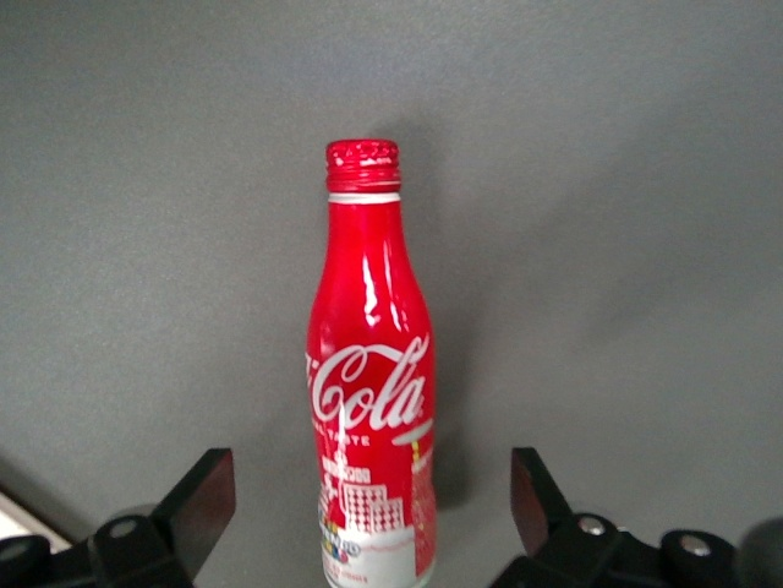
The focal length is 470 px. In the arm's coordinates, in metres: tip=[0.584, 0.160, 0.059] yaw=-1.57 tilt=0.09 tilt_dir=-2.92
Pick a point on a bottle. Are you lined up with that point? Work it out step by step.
Bottle: at (371, 355)
Going straight down, the gripper lands at: (369, 436)
Error right in the image ≈ 0.002 m
Error up in the image ≈ 0.030 m
Image right, in the arm's axes = (cos(yaw), sin(yaw)) = (cos(-1.57), sin(-1.57)) = (0.001, -1.000)
Image up, in the arm's axes = (-sin(yaw), cos(yaw)) = (1.000, 0.001)
Move = error right · image right + error up · image up = 0.002 · (0.001, -1.000) + 0.030 · (1.000, 0.001) = (0.030, -0.002) m
Target = tip + move = (0.584, 0.160) + (0.030, -0.002) = (0.614, 0.158) m
Length of the move = √(0.030² + (-0.002)²) = 0.030 m
Lined up (within 0.02 m)? 0.030 ≥ 0.02, so no
